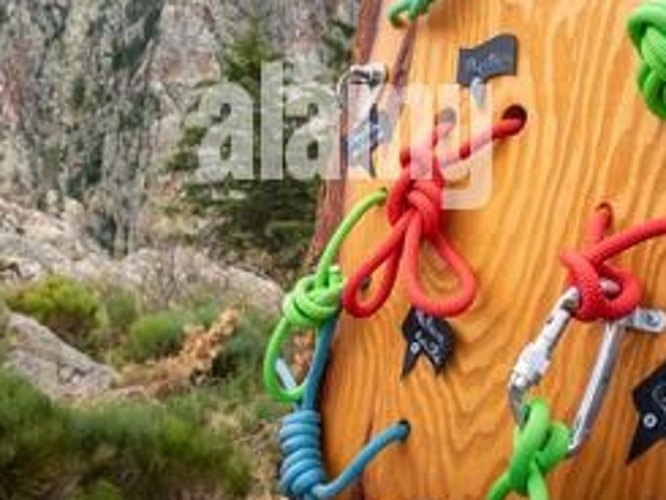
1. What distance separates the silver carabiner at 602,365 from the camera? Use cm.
41.2
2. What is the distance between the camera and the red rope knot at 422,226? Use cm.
52.9
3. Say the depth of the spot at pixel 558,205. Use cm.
48.3
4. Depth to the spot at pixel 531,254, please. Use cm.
48.9
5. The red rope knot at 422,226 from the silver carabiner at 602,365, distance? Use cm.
16.0
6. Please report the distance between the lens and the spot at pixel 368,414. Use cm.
56.7
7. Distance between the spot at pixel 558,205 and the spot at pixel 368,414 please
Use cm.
21.8
